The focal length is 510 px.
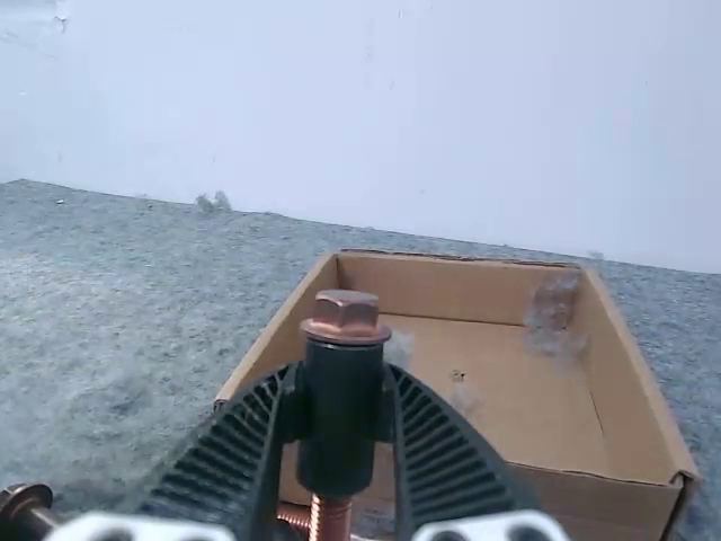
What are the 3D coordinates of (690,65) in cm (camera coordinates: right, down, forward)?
(21.7, -14.0, 34.7)

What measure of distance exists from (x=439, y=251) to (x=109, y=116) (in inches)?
15.78

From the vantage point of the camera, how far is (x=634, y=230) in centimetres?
40.2

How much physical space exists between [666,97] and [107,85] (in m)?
0.53

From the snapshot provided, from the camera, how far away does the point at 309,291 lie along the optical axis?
0.886 feet

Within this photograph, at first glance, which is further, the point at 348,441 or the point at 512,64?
the point at 512,64

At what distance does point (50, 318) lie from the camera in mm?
325

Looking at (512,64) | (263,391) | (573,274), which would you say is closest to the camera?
(263,391)

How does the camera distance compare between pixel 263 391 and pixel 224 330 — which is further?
pixel 224 330

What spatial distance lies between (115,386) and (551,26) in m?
0.37

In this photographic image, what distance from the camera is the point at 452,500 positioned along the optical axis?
0.08 metres

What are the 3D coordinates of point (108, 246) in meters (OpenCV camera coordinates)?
(-0.231, -0.022, 0.446)

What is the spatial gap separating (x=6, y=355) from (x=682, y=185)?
1.500 feet

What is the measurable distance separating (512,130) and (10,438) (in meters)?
0.38

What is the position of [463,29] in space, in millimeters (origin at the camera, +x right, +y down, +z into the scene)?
(70, -186, 392)

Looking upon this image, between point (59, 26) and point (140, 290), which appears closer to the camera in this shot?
point (140, 290)

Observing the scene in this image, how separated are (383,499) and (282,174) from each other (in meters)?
0.39

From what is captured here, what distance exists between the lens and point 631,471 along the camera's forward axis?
190 millimetres

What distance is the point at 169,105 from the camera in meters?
0.53

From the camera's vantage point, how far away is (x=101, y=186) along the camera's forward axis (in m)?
0.61

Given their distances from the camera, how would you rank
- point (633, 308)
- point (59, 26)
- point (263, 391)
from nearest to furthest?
point (263, 391) → point (633, 308) → point (59, 26)

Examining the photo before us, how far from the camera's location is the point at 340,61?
0.44 m

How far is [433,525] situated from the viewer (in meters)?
0.07
